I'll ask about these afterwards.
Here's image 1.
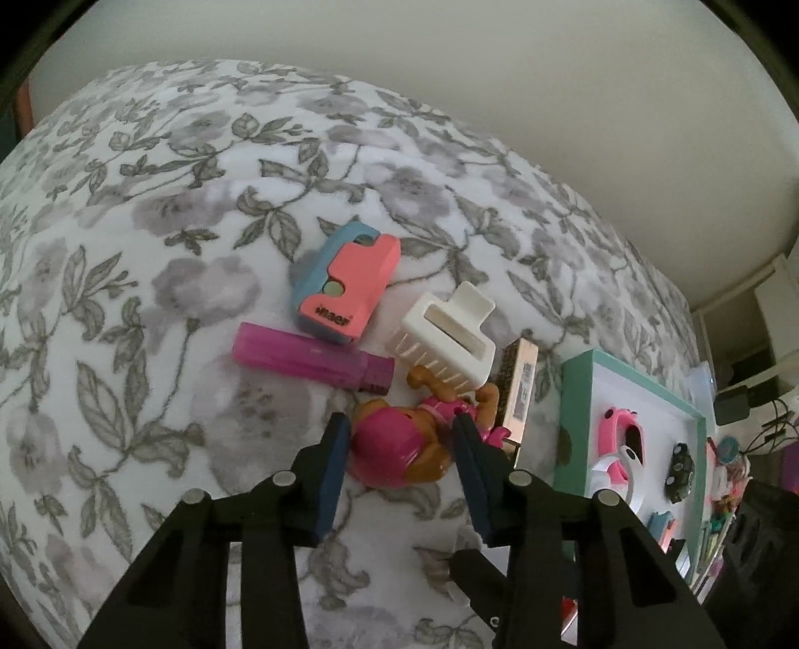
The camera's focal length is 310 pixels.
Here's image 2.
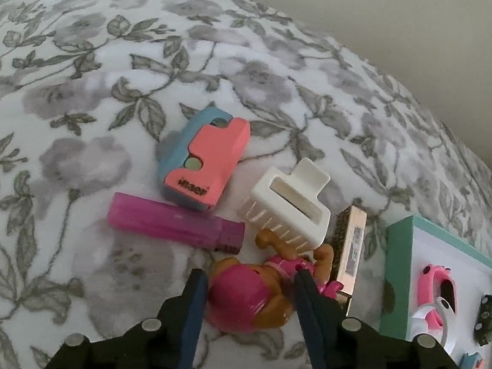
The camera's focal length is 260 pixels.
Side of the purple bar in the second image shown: left.
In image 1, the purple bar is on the left.
